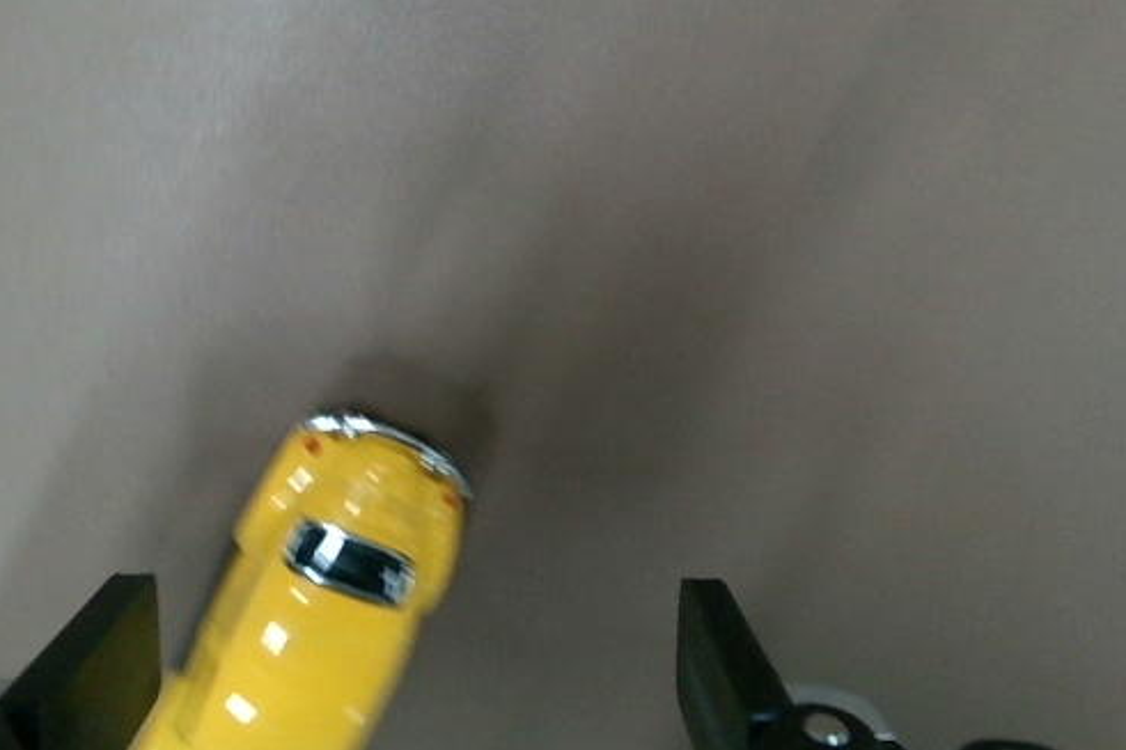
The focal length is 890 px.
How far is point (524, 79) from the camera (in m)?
0.19
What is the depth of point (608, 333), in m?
0.20
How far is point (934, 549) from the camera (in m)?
0.22
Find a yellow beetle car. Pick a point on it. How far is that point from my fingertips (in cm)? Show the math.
Where the fingertips would meet: pixel (421, 600), depth ≈ 16.4 cm
Yellow beetle car: pixel (349, 524), depth ≈ 17.1 cm
Ahead = object depth - fingertip depth = 17.1 - 16.4 = 0.7 cm
Right of the fingertips ≈ -1.4 cm
Down from the fingertips ≈ -1.2 cm
Total distance = √(ahead² + right² + down²) = √(0.7² + (-1.4)² + (-1.2)²) = 2.0 cm
